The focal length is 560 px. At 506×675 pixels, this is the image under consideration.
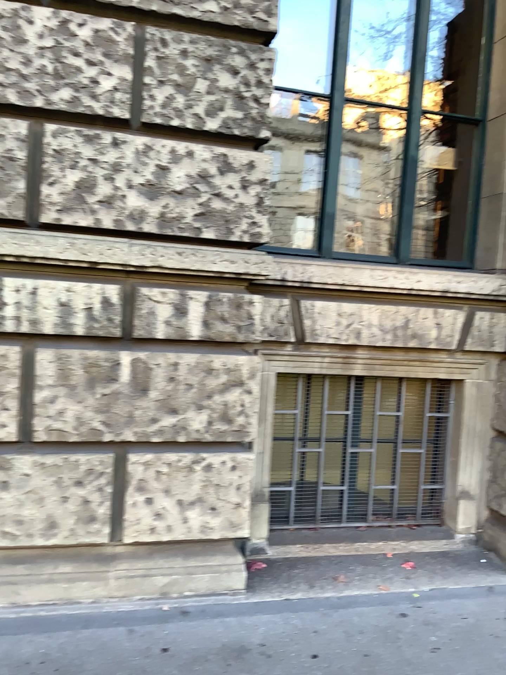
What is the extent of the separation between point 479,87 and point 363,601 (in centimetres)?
328

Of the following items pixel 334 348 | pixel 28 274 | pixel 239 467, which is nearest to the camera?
pixel 28 274

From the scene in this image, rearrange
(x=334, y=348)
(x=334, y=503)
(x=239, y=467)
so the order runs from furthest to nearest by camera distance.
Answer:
(x=334, y=503) > (x=334, y=348) > (x=239, y=467)

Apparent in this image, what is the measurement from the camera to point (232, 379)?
2.83 meters

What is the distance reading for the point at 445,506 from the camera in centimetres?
365

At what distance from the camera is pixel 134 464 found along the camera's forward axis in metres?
2.75

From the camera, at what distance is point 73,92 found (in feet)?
8.43

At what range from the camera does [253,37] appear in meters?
2.76

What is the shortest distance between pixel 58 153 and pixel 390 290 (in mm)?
1949

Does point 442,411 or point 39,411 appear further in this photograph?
point 442,411

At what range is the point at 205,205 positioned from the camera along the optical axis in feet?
8.98

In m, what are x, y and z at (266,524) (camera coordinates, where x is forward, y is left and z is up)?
(3.40, -0.09, -1.18)

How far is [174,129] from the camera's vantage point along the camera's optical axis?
2686mm

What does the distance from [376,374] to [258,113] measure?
172cm

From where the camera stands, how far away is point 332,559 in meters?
3.31

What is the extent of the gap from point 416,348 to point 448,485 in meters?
0.95

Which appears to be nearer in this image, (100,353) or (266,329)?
(100,353)

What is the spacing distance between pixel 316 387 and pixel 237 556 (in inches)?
43.4

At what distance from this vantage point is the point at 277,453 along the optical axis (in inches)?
136

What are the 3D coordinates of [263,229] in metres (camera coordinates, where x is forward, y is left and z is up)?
(2.85, -0.06, 0.51)

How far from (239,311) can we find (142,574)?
1402 millimetres

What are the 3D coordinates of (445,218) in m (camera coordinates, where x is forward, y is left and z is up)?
(3.84, -1.33, 0.76)

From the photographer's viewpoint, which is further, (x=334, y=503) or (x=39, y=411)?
(x=334, y=503)
